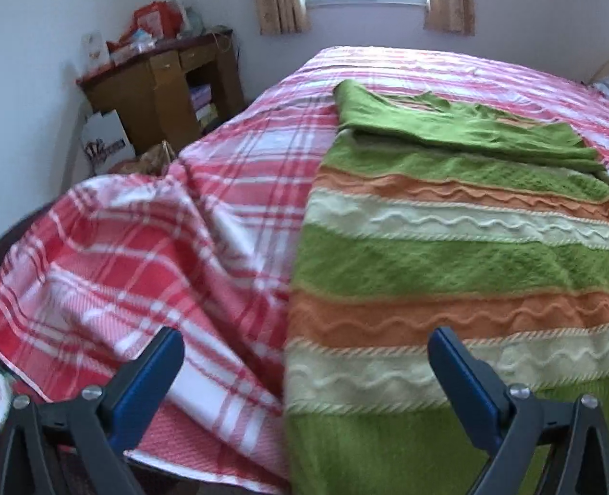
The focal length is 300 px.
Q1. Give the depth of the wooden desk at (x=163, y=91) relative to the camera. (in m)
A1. 1.308m.

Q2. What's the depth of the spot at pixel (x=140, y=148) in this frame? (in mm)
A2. 1498mm.

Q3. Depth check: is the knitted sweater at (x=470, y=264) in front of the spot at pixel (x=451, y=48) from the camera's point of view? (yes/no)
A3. Yes.

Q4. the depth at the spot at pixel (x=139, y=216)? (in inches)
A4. 9.4in.

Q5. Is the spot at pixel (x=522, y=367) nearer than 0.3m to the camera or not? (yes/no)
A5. Yes.

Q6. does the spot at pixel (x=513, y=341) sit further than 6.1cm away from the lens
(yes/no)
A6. Yes.

